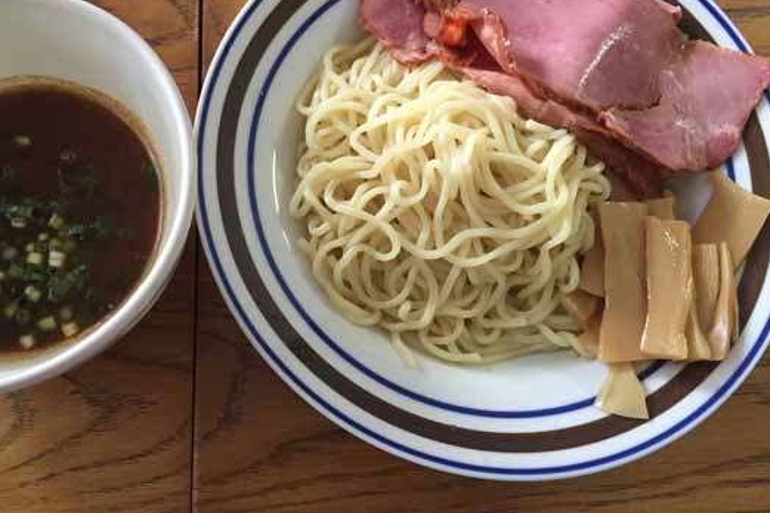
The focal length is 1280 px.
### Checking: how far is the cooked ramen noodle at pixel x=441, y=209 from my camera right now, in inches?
20in.

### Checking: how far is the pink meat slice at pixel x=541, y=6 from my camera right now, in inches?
21in.

